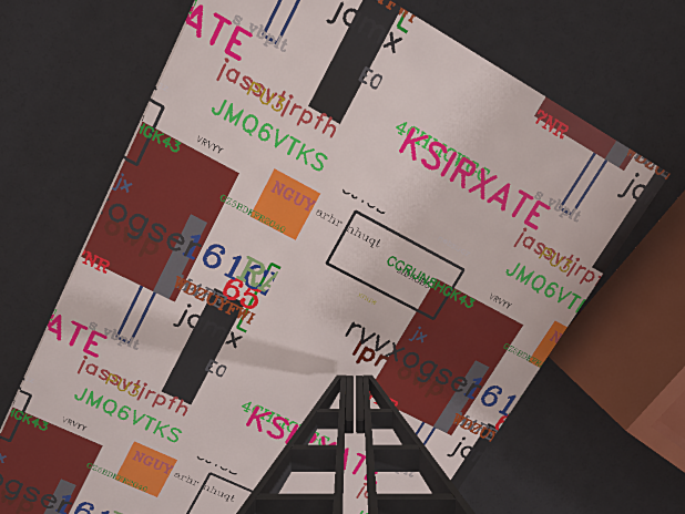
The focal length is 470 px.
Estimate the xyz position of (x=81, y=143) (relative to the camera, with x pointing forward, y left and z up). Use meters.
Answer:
(0.155, 0.087, 0.038)

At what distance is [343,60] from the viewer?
0.138 m

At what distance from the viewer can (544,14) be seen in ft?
0.490

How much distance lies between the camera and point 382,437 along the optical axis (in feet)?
0.551

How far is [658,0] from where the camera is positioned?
5.88 inches

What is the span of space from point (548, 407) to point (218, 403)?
0.125 m

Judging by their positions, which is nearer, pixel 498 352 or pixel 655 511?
pixel 498 352

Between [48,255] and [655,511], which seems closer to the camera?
[48,255]

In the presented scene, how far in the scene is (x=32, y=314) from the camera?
16.8 cm

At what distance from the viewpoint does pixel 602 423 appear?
0.609 ft

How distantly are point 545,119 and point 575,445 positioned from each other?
0.130 meters

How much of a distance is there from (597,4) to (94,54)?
0.538ft

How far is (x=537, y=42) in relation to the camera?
15.1 cm

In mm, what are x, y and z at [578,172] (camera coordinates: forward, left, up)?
(148, -76, 27)

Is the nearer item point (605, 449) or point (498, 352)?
point (498, 352)

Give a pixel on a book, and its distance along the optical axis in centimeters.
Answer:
(304, 265), 15.2 centimeters

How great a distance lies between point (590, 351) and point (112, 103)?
180 mm

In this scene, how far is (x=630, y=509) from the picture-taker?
19.5 centimetres
